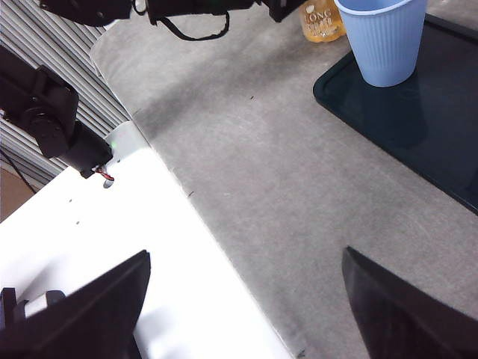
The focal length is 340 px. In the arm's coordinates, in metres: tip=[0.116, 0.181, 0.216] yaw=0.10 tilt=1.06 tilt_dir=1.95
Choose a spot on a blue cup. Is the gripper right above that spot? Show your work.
Blue cup: pixel (384, 28)
Where the gripper would land: (351, 348)
Gap right in the picture: about 0.089 m
Gap up in the picture: about 0.235 m
Picture right, in the arm's axes = (cos(yaw), sin(yaw)) = (cos(0.10), sin(0.10)) = (0.995, 0.100)
Picture up, in the arm's axes = (-sin(yaw), cos(yaw)) = (-0.100, 0.995)
Move = gap right * picture right + gap up * picture up = 0.089 * (0.995, 0.100) + 0.235 * (-0.100, 0.995) = (0.065, 0.243) m
Target = tip + move = (0.116, 0.181) + (0.065, 0.243) = (0.181, 0.424) m
Length of the move = sqrt(0.065^2 + 0.243^2) = 0.252 m
Lined up (within 0.02 m)? 0.252 >= 0.02, so no
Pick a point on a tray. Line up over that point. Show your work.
Tray: pixel (422, 120)
Where the gripper would land: (351, 348)
Gap right in the picture: about 0.105 m
Gap up in the picture: about 0.195 m
Picture right, in the arm's axes = (cos(yaw), sin(yaw)) = (cos(0.10), sin(0.10)) = (0.995, 0.100)
Picture up, in the arm's axes = (-sin(yaw), cos(yaw)) = (-0.100, 0.995)
Move = gap right * picture right + gap up * picture up = 0.105 * (0.995, 0.100) + 0.195 * (-0.100, 0.995) = (0.085, 0.205) m
Target = tip + move = (0.116, 0.181) + (0.085, 0.205) = (0.201, 0.386) m
Length of the move = sqrt(0.085^2 + 0.205^2) = 0.222 m
Lined up to begin with (within 0.02 m)? 0.222 >= 0.02, so no
